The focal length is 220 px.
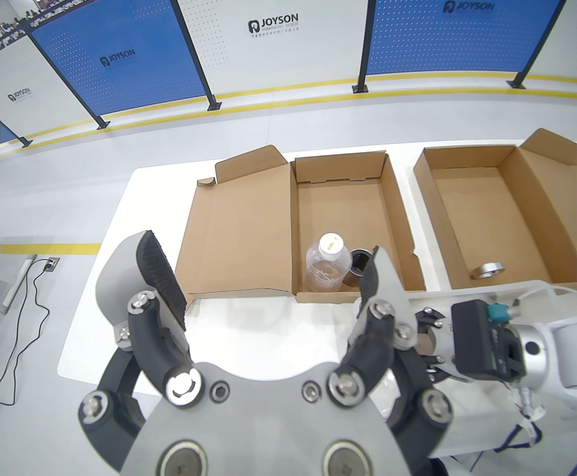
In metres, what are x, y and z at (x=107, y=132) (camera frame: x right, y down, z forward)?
(-1.905, -1.238, 2.371)

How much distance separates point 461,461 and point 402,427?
3.509 feet

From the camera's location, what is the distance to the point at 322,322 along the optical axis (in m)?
0.402

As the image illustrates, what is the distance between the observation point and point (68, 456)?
950mm

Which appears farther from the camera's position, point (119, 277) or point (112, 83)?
point (112, 83)

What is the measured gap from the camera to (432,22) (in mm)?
1506

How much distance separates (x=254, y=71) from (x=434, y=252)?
7.649 feet

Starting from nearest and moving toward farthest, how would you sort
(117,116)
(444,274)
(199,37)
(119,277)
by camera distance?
(119,277)
(444,274)
(199,37)
(117,116)

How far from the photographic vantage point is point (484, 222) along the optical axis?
43.2 cm

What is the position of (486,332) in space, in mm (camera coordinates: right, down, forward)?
(185, 80, 174)

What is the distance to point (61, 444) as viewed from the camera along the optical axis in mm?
979

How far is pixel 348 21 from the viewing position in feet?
5.207

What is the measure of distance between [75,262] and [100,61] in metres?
1.941

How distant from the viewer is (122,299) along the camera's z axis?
0.288 feet

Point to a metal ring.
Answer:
(487, 270)

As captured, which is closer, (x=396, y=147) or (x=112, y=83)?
(x=396, y=147)

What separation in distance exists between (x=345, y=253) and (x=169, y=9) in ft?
8.043

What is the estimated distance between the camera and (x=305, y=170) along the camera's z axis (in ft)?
1.708
